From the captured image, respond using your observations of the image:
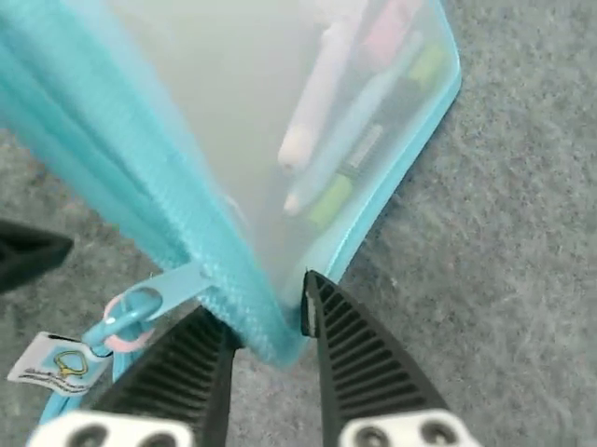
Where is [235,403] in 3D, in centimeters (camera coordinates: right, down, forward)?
(-3.2, 7.9, 18.5)

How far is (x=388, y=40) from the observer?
189 millimetres

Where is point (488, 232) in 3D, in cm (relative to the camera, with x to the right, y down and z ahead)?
(9.5, 0.4, 22.3)

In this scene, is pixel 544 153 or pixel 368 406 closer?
pixel 368 406

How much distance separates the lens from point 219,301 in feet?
0.341

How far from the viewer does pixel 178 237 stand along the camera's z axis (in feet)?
0.313

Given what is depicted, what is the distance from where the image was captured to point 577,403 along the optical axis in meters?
0.216

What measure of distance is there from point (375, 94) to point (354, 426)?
0.147m

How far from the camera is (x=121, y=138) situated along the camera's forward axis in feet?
0.280

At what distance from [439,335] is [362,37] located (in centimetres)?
14.4

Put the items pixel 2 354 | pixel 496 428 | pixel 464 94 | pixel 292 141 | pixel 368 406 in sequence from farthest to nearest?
pixel 464 94, pixel 496 428, pixel 2 354, pixel 292 141, pixel 368 406

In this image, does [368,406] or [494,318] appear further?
[494,318]

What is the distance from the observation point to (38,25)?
76 mm

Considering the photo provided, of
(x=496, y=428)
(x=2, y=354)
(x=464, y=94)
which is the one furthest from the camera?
(x=464, y=94)

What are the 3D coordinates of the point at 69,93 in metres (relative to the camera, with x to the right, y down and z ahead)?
(-0.046, -0.025, 0.081)

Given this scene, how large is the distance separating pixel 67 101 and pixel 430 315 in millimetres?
180

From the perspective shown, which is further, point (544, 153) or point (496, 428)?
point (544, 153)

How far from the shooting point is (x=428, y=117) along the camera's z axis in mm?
218

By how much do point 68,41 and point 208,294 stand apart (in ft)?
0.199

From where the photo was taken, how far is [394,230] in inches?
8.38

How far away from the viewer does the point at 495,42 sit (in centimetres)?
24.5

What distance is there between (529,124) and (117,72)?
228 mm

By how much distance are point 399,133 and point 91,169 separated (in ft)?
0.480
